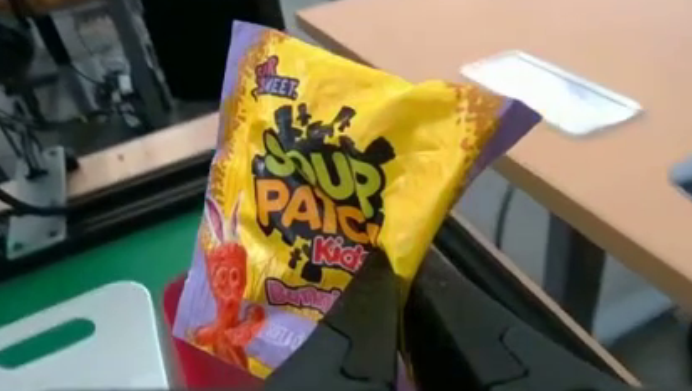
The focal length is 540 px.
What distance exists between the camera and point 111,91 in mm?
2488

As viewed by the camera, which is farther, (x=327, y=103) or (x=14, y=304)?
(x=14, y=304)

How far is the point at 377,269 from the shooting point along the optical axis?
0.10m

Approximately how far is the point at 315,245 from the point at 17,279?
45.9 centimetres

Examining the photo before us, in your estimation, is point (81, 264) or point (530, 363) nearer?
point (530, 363)

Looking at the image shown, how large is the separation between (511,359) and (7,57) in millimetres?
656

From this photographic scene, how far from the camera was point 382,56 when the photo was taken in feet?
2.31

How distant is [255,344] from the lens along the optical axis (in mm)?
128

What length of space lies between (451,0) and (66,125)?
221.4cm

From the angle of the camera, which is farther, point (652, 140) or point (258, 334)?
point (652, 140)

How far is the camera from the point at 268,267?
128 millimetres

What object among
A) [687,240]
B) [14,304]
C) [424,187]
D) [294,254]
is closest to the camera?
[424,187]

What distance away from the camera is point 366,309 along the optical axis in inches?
3.12

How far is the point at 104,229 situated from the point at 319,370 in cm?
48.4

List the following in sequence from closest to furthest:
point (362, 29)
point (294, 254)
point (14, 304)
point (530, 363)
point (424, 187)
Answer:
point (530, 363), point (424, 187), point (294, 254), point (14, 304), point (362, 29)

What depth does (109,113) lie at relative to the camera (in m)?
2.50

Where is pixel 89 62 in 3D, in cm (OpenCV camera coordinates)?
(-128.9, -66.5, 271.7)

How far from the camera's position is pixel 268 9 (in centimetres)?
245.3

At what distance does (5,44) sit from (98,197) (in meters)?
0.21

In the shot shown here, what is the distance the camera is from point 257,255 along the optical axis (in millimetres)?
130

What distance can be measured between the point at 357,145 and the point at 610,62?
576 mm

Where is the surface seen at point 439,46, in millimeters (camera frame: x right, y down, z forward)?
(121, -193, 708)

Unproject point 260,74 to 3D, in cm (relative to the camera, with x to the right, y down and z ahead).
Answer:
(-2.1, -2.9, 13.2)
